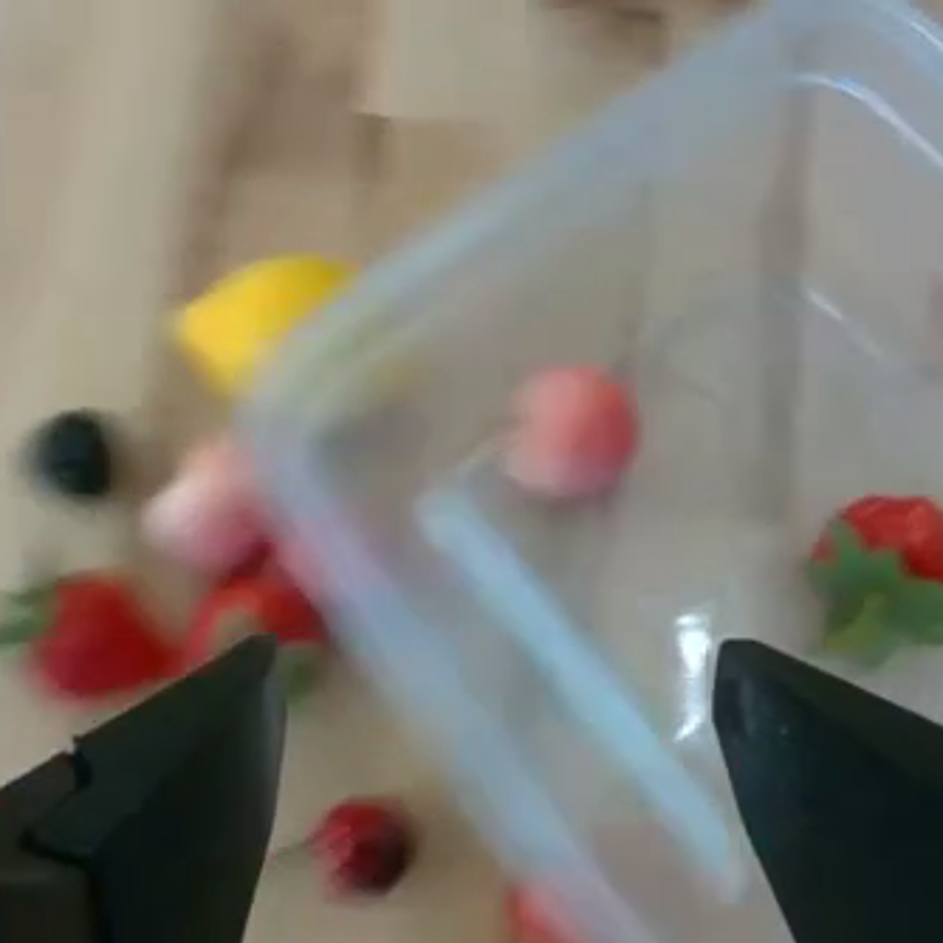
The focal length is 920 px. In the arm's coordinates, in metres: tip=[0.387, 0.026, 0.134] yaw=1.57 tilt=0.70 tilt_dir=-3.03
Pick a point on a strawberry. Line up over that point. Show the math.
Strawberry: at (893, 554)
Where the gripper would land: (511, 761)
Gap right in the picture ≈ 0.087 m
Gap up in the picture ≈ 0.041 m
Picture right, in the arm's axes = (cos(yaw), sin(yaw)) = (cos(1.57), sin(1.57)) = (0.001, 1.000)
Picture up, in the arm's axes = (-sin(yaw), cos(yaw)) = (-1.000, 0.001)
Move = gap right × picture right + gap up × picture up = 0.087 × (0.001, 1.000) + 0.041 × (-1.000, 0.001) = (-0.041, 0.087) m
New position = tip + move = (0.387, 0.026) + (-0.041, 0.087) = (0.346, 0.113) m
Distance to move = √((-0.041)² + 0.087²) = 0.096 m
Lined up to begin with (within 0.02 m)? 0.096 ≥ 0.02, so no
